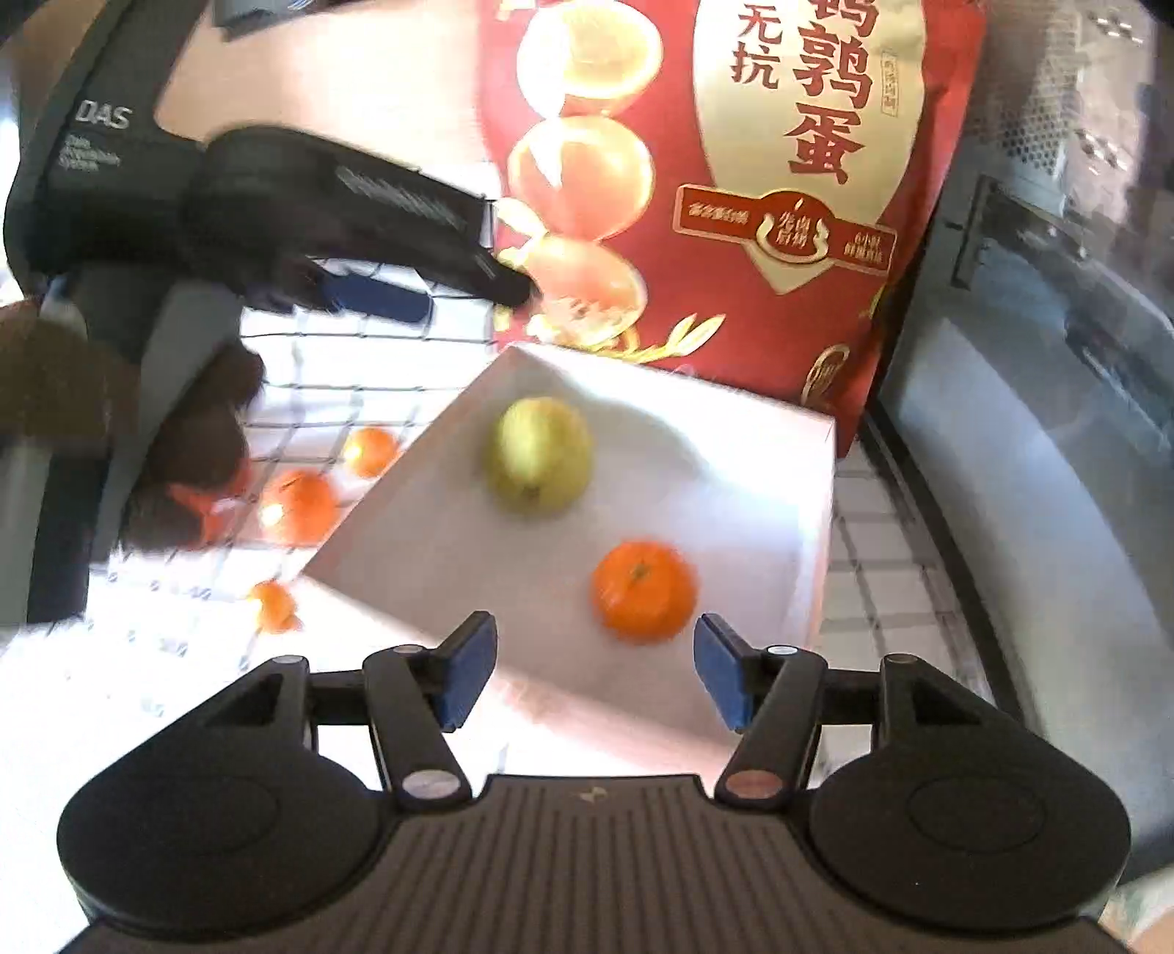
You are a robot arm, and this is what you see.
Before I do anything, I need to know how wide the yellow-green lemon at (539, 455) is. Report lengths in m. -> around 0.058 m
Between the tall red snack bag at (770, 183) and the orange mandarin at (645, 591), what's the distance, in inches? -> around 8.0 in
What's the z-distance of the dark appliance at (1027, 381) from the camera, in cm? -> around 21.9 cm
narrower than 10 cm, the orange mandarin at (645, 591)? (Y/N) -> Y
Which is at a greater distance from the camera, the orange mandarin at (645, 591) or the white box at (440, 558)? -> the white box
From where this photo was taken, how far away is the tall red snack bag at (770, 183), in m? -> around 0.226 m
